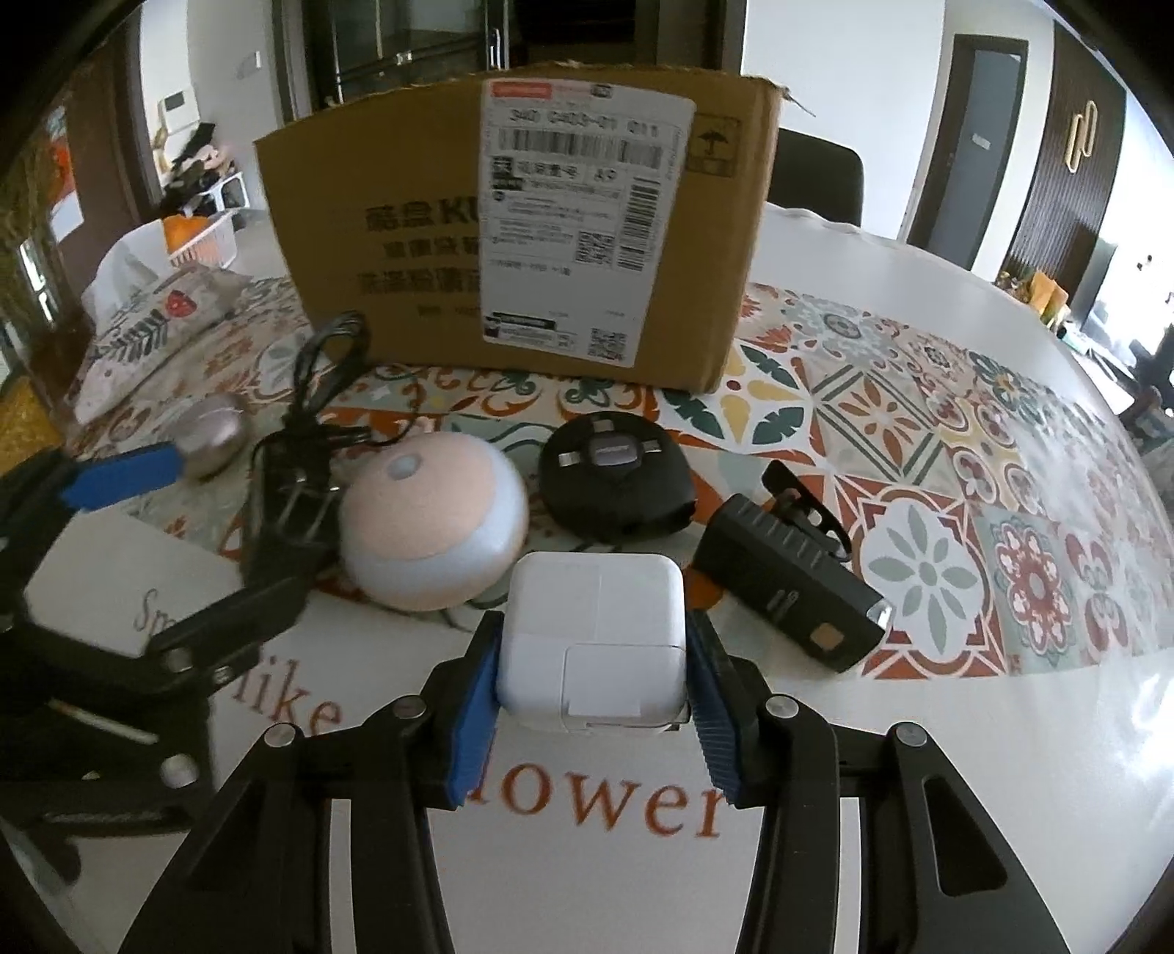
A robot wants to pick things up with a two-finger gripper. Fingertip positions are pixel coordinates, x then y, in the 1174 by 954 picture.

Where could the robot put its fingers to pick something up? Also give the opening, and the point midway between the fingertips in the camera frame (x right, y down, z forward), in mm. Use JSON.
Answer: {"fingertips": [[497, 505], [718, 481]], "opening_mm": 88, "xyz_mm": [7, -5, 174]}

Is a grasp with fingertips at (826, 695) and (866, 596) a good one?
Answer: Yes

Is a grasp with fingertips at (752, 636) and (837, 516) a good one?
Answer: Yes

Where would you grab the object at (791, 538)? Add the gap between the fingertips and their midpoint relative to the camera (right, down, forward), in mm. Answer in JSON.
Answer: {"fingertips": [[771, 655], [847, 520]], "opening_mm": 71, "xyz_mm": [82, 28, 152]}

